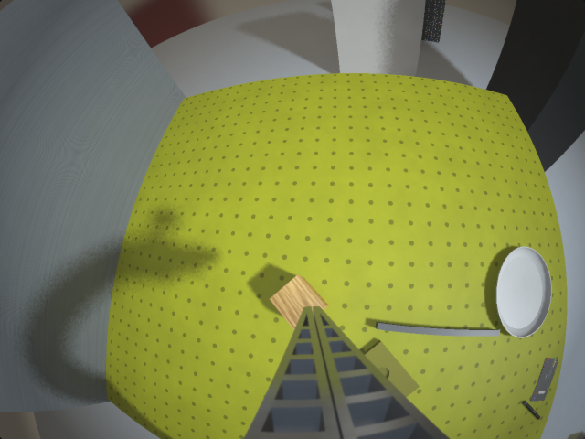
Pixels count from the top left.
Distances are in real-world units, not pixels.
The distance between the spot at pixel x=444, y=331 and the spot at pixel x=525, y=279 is 19.3 cm.
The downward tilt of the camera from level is 65 deg.
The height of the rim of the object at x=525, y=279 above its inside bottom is 1.4 cm.
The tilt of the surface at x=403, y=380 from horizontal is 0 deg.
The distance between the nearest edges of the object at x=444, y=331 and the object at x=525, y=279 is 0.9 cm.
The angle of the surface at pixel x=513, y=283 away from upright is 90 deg.
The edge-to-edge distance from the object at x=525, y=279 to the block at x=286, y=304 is 26.5 cm.
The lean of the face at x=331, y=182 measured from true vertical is 90 deg.
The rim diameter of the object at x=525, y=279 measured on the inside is 14.9 cm.
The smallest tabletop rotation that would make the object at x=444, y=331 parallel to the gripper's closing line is 14 deg.
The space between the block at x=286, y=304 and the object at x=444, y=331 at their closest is 7.2 cm.
